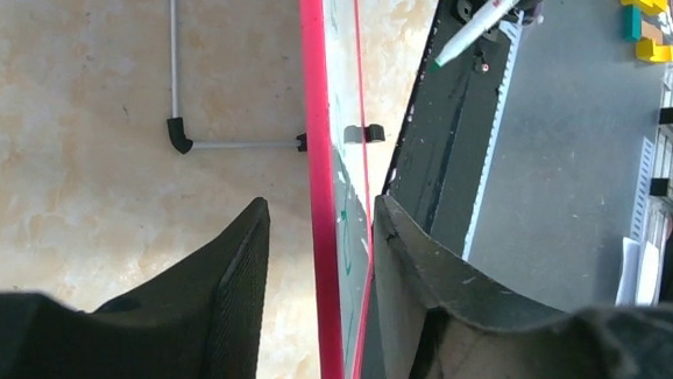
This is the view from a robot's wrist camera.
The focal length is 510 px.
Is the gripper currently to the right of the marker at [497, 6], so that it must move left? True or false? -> False
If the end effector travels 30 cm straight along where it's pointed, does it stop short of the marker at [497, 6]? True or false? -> False
